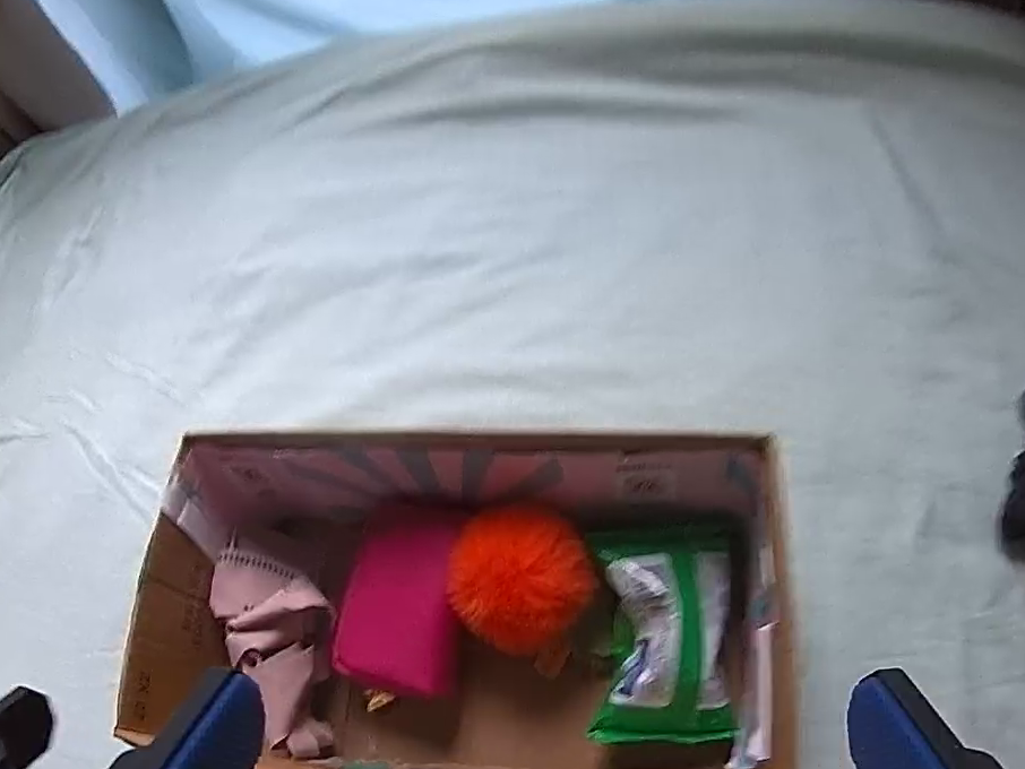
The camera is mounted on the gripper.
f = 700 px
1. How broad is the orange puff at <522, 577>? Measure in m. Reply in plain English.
The orange puff at <522, 577> is approximately 0.07 meters in width.
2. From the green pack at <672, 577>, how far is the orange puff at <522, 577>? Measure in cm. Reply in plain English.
The distance from the green pack at <672, 577> to the orange puff at <522, 577> is 7 centimeters.
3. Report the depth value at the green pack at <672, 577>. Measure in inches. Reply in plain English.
The green pack at <672, 577> appears at a camera distance of 13 inches.
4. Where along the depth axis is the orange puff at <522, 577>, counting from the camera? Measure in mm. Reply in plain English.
From where the picture was taken, the orange puff at <522, 577> is about 321 millimeters away.
